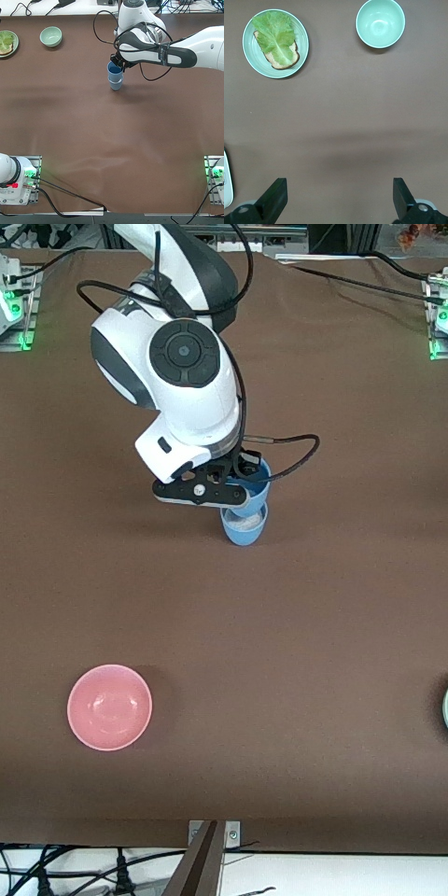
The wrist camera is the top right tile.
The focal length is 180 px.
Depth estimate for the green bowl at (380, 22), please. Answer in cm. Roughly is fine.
about 53 cm

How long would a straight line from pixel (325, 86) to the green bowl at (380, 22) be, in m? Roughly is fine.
about 0.26 m

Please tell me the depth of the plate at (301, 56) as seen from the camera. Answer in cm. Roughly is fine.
about 57 cm

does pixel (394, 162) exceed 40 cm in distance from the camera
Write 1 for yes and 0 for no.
1

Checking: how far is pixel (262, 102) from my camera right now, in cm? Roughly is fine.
about 61 cm

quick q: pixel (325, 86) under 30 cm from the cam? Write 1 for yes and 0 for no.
0

